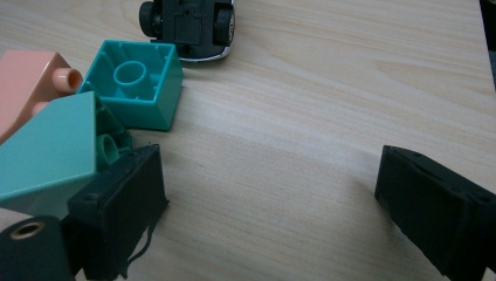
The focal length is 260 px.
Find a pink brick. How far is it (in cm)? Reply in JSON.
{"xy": [26, 82], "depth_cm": 8.8}
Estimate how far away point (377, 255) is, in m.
0.090
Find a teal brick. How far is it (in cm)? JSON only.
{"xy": [50, 156], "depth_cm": 7.4}
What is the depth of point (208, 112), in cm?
12.0
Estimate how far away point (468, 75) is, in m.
0.130
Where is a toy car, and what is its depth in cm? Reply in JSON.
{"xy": [188, 26], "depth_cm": 11.7}
